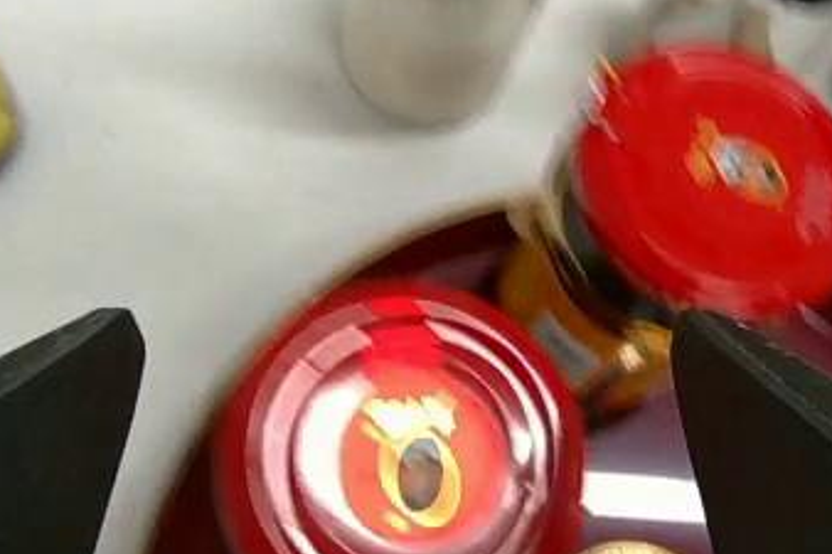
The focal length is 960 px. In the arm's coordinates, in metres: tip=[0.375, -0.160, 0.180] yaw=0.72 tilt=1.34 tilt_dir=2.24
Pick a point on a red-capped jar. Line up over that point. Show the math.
Red-capped jar: pixel (397, 444)
Where the gripper would land: (375, 381)
Gap right in the picture ≈ 0.004 m
Gap up in the picture ≈ -0.010 m
Picture right, in the arm's axes = (cos(yaw), sin(yaw)) = (cos(0.72), sin(0.72)) = (0.752, 0.659)
Picture up, in the arm's axes = (-sin(yaw), cos(yaw)) = (-0.659, 0.752)
Move = gap right × picture right + gap up × picture up = 0.004 × (0.752, 0.659) + (-0.010) × (-0.659, 0.752) = (0.010, -0.005) m
Target = tip + move = (0.375, -0.160) + (0.010, -0.005) = (0.385, -0.165) m
Distance to move = √(0.010² + (-0.005)²) = 0.011 m
Already lined up (within 0.02 m)? 0.011 < 0.02, so yes
